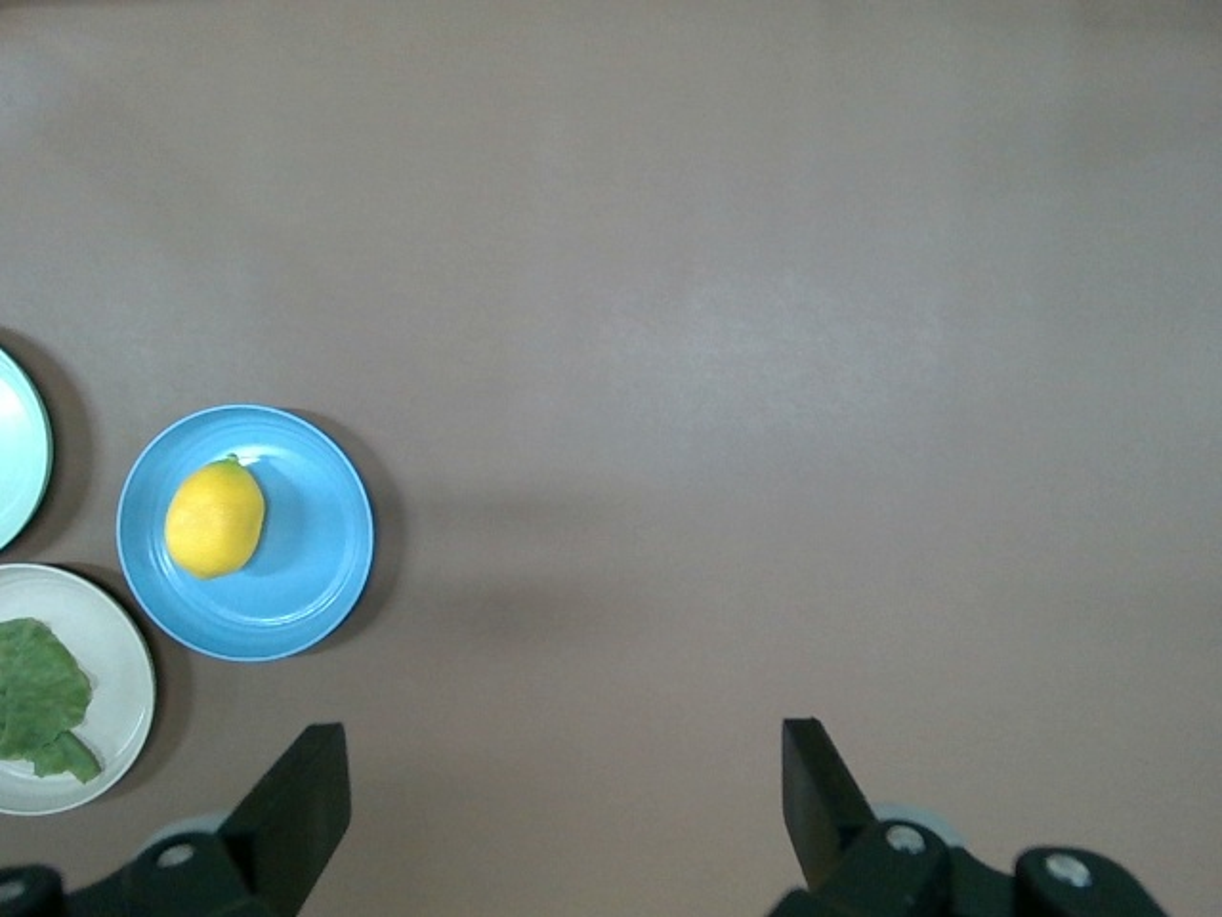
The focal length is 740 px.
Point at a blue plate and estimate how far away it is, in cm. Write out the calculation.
Location: (260, 612)
Edge pixels: (117, 533), (373, 533)
Apparent size = 373 - 117 = 256 px
Physical size ≈ 19.8 cm
Distance = focal length × physical size / apparent size = 740 × 19.8 / 256 = 57.2 cm
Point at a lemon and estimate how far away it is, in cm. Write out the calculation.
Location: (214, 520)
Edge pixels: (176, 562), (255, 482)
Apparent size = √((255 - 176)² + (562 - 482)²) = 112 px
Physical size ≈ 7.6 cm
Distance = focal length × physical size / apparent size = 740 × 7.6 / 112 = 50.2 cm
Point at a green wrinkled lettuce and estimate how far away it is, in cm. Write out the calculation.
Location: (44, 686)
Edge pixels: (50, 631), (50, 774)
Apparent size = 774 - 631 = 143 px
Physical size ≈ 11.1 cm
Distance = focal length × physical size / apparent size = 740 × 11.1 / 143 = 57.4 cm
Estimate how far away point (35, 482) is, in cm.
56.5
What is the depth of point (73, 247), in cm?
57.5
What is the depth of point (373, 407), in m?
0.576
